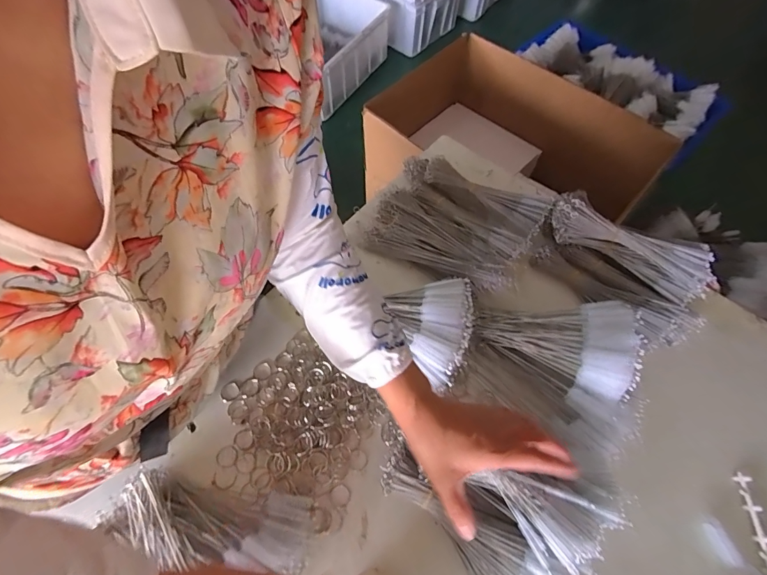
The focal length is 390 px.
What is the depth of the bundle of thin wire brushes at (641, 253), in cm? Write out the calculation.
Opposite edges: (550, 218), (717, 284)
True size ≈ 26.3 cm
Apparent size = √((717 - 550)² + (284 - 218)²) = 180 px
Depth = focal length · true size / apparent size = 390 · 26.3 / 180 = 57.0 cm
